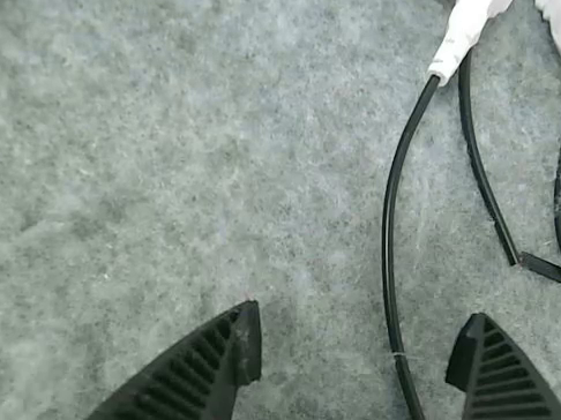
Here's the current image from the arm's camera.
Query: Let me know the depth of the spot at pixel (172, 229). Report lengths in centimeters. Leave out the unit.
Result: 14.4
Query: Distance of the spot at pixel (37, 328) from the lens (centimeters)? Leave out the unit.
Result: 13.1
Query: What's the range from the camera to the spot at pixel (516, 305) (centimeters)? Leave out the unit.
Result: 16.3
Query: Using depth, how far is the spot at pixel (109, 272) from the spot at pixel (37, 328) (centimeters)? Leave out the unit.
Result: 2.1
Query: Estimate, in the real 3D scene, the distance from the spot at pixel (516, 305) to the spot at pixel (172, 229). Report lengths in centimeters. Leave out the unit.
Result: 11.0
